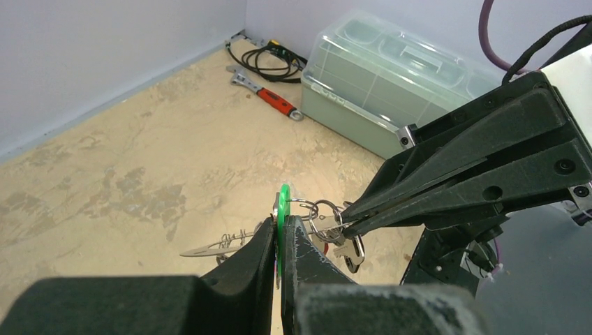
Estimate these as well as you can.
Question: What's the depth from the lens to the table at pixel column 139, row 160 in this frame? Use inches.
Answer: 23.4 inches.

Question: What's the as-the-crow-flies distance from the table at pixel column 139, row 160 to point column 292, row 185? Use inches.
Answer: 12.1 inches.

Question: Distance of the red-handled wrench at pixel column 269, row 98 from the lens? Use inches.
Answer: 29.7 inches.

